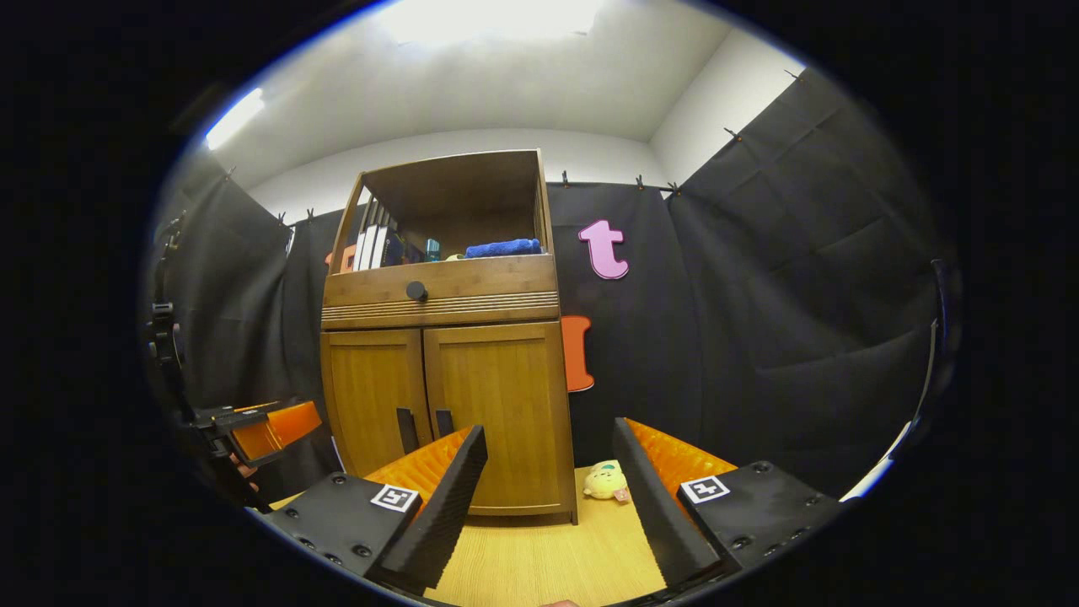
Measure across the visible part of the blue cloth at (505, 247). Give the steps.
Real size ≈ 17.9 cm
Edge pixels: (466, 250), (540, 245)
Apparent size = √((540 - 466)² + (250 - 245)²) = 74 px
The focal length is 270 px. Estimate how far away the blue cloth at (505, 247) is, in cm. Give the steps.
Distance = focal length · real size / apparent size = 270 · 17.9 / 74 = 65.3 cm
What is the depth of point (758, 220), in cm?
71.1
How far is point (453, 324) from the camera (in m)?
0.547
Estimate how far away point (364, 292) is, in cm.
54.4
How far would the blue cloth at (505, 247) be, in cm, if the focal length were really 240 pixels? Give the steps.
Distance = focal length · real size / apparent size = 240 · 17.9 / 74 = 58.1 cm
